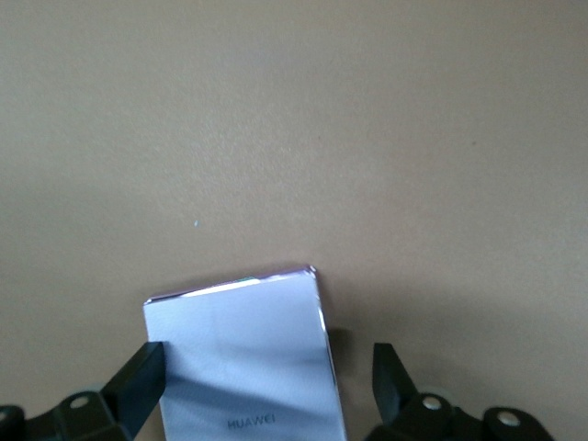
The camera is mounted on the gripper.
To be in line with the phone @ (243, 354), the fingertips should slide 1.1 centimetres left.
